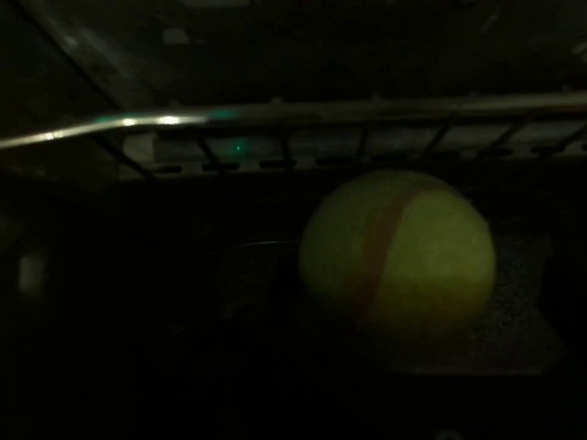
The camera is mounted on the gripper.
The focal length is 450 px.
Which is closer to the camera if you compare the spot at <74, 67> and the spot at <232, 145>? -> spot at <74, 67>
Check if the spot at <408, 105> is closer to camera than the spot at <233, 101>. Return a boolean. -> True
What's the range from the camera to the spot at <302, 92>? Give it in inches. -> 7.0
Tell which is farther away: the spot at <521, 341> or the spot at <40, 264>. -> spot at <521, 341>
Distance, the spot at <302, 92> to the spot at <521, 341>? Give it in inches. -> 9.1
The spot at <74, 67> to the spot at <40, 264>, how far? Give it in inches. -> 2.6
